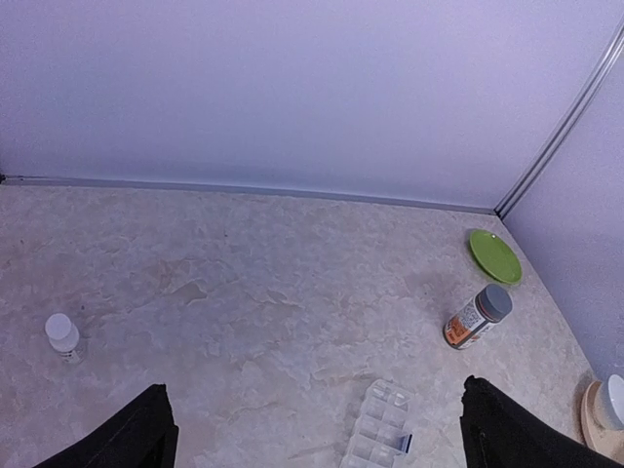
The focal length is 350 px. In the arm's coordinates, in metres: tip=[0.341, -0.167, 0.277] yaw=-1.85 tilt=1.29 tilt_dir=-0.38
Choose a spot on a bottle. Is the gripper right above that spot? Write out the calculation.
Bottle: pixel (63, 336)
Going straight down, the gripper lands: below the picture
Offset right in the picture ≈ -0.174 m
Offset up in the picture ≈ 0.088 m
Picture right, in the arm's axes = (cos(yaw), sin(yaw)) = (cos(-1.85), sin(-1.85)) = (-0.276, -0.961)
Picture up, in the arm's axes = (-sin(yaw), cos(yaw)) = (0.961, -0.276)
Move = offset right * picture right + offset up * picture up = -0.174 * (-0.276, -0.961) + 0.088 * (0.961, -0.276) = (0.133, 0.143) m
New position = tip + move = (0.341, -0.167) + (0.133, 0.143) = (0.474, -0.024) m
Distance to move = sqrt(0.133^2 + 0.143^2) = 0.195 m
Lined up (within 0.02 m)? 0.195 >= 0.02, so no
